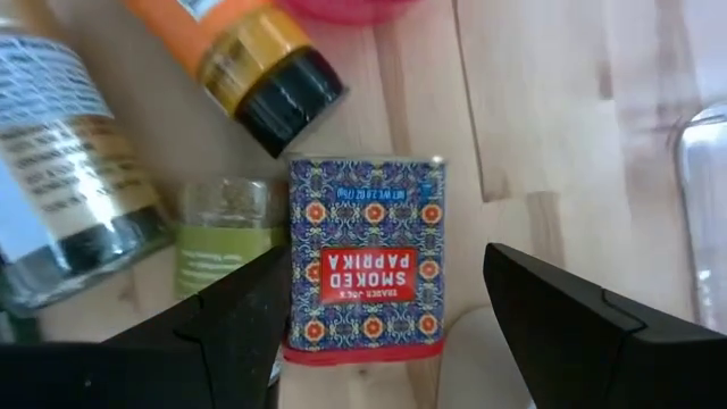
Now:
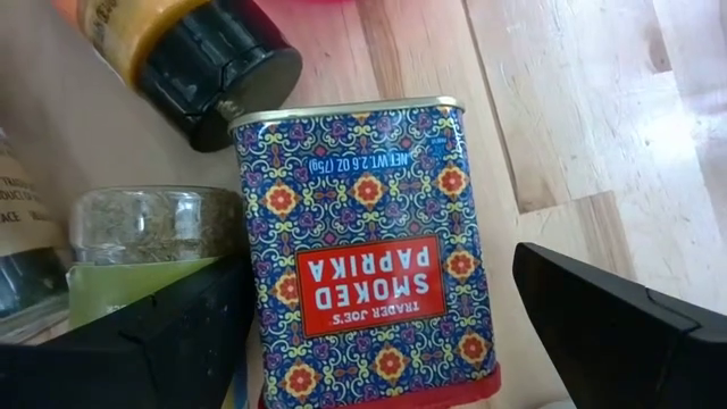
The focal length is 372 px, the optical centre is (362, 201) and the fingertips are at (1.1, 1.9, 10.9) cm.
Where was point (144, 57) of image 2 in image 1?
[246, 97]
